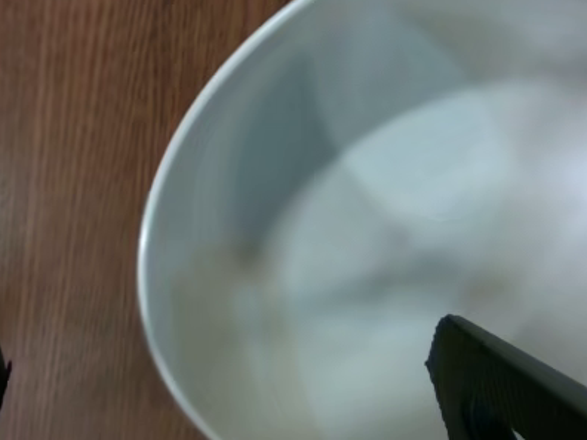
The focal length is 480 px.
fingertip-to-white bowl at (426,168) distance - 7 cm
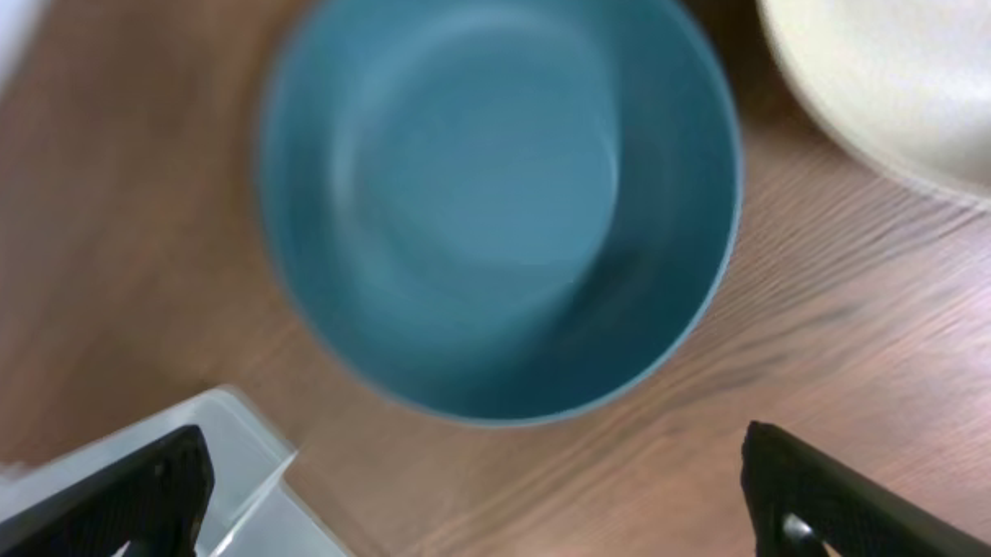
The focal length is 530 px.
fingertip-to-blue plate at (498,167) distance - 18 cm
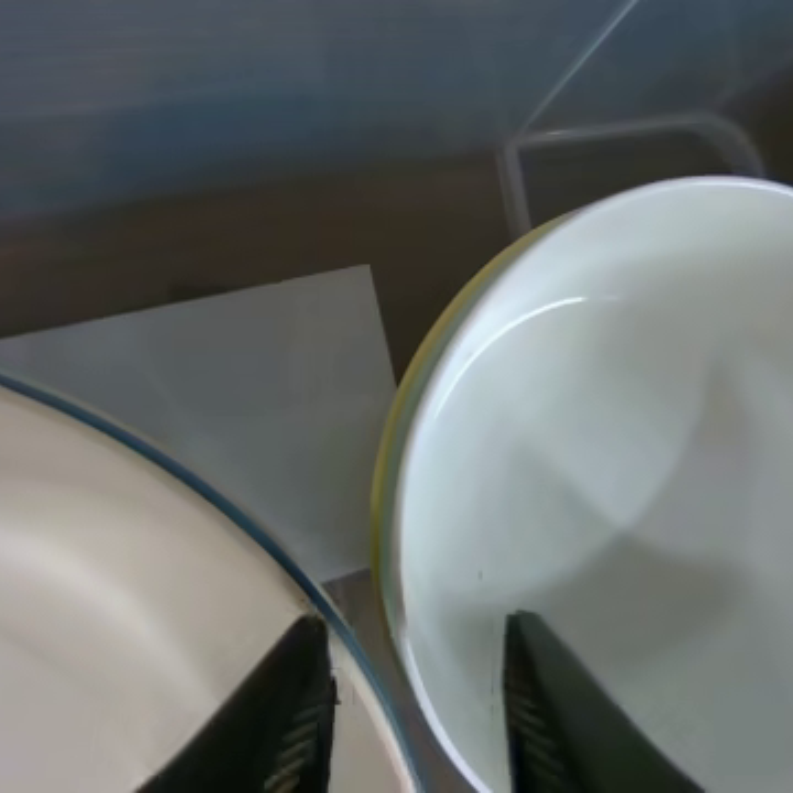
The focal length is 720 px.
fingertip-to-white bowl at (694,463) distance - 11 cm
